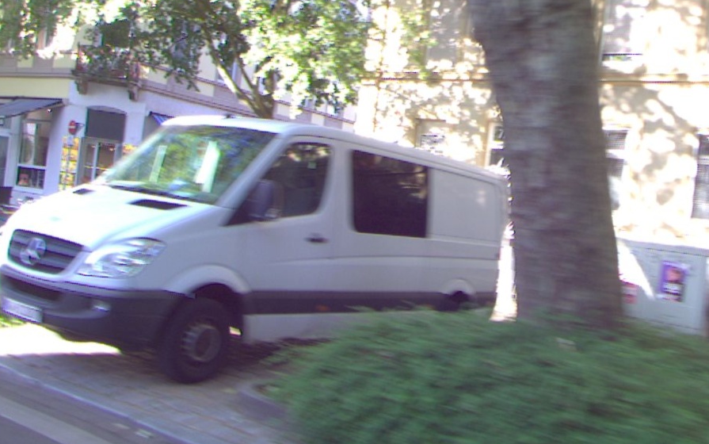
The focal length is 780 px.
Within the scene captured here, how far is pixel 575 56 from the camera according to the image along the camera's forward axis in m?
5.21

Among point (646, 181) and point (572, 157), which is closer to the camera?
point (572, 157)

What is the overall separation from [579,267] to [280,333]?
290 centimetres

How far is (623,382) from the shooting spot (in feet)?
14.6

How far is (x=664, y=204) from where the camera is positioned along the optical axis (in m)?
16.0

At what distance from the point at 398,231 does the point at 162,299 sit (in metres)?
2.95

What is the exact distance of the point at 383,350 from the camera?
5.37 metres

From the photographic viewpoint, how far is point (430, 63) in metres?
20.3

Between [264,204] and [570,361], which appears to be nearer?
[570,361]

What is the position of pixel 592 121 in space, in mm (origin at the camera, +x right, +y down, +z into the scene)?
(1671, -681, 5333)

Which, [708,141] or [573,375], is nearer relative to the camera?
[573,375]

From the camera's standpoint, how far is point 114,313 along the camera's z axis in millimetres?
5998

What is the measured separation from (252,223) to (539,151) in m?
2.55

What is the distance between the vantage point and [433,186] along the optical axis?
28.9ft

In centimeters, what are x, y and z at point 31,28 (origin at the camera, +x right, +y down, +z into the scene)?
(-775, -451, 2031)

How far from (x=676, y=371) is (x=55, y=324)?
14.5ft

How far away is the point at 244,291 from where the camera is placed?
6.70m

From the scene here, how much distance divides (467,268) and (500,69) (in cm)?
424

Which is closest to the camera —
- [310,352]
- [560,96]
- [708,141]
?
[560,96]

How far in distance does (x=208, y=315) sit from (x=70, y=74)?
24.9 metres

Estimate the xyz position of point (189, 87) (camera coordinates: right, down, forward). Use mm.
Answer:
(-5361, -4290, 26987)

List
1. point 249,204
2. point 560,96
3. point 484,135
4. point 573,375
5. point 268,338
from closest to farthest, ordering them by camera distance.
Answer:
point 573,375
point 560,96
point 249,204
point 268,338
point 484,135

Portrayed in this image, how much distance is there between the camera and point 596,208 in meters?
5.41
